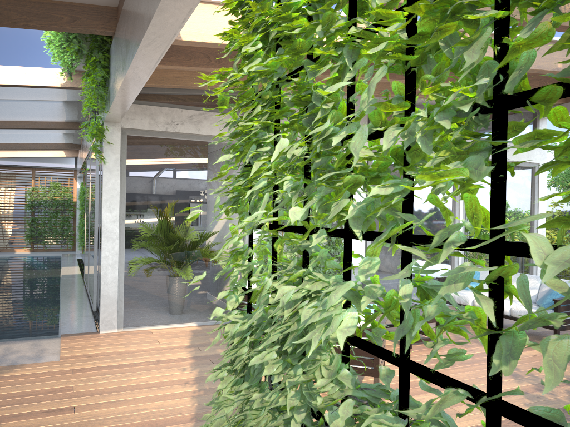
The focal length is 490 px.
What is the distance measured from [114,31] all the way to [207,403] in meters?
4.49

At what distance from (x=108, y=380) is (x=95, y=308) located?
3.47 meters

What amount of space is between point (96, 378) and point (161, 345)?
1222mm

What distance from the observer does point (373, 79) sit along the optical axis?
2.62 feet

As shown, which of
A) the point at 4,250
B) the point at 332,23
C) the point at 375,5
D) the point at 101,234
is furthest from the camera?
the point at 4,250

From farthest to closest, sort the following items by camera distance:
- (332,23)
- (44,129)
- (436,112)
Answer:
(44,129) → (332,23) → (436,112)

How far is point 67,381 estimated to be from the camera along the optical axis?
4.53 m

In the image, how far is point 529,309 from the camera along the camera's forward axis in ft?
2.18

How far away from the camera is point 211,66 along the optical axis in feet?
17.9

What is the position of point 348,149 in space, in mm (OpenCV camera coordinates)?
(120, -121, 932)

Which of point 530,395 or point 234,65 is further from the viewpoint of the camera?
point 530,395

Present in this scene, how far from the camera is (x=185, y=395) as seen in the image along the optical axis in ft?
14.0

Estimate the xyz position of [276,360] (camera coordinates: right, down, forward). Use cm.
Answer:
(-2, 36, 121)

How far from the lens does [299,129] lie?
1193 mm

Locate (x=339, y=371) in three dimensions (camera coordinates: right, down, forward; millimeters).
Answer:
(114, 332, 1036)

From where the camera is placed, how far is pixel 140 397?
13.7ft

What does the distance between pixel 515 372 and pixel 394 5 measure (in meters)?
5.01

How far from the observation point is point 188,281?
682cm

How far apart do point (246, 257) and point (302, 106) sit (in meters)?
0.54

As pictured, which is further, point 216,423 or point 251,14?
point 216,423

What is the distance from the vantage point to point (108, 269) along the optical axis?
20.8 feet

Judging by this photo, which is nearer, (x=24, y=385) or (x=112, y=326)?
(x=24, y=385)

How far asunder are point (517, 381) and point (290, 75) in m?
4.63
